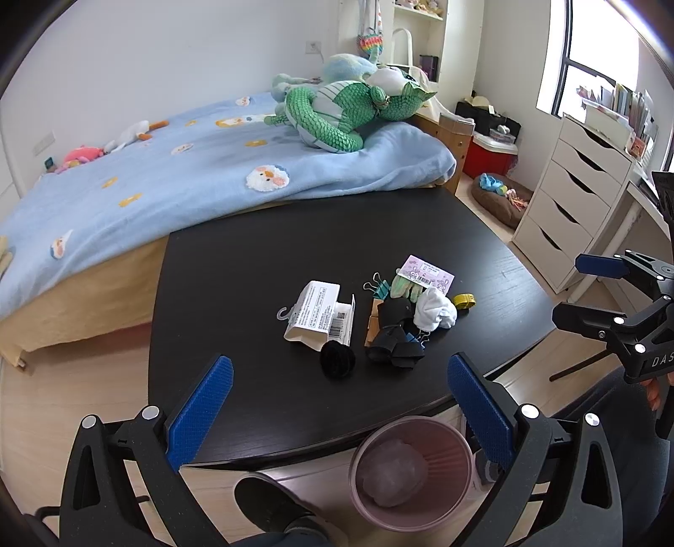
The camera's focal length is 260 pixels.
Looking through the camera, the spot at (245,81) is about 102 cm away.
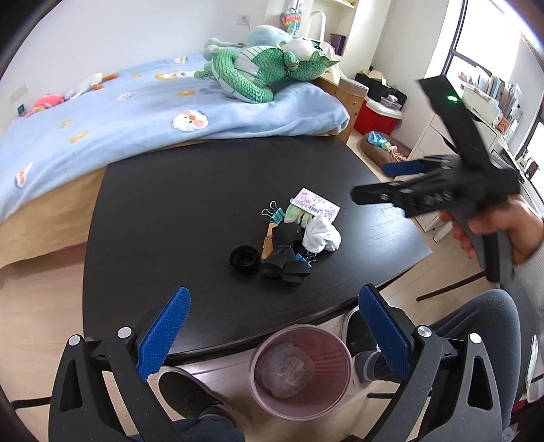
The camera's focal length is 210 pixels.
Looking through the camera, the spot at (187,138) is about 39 cm away.
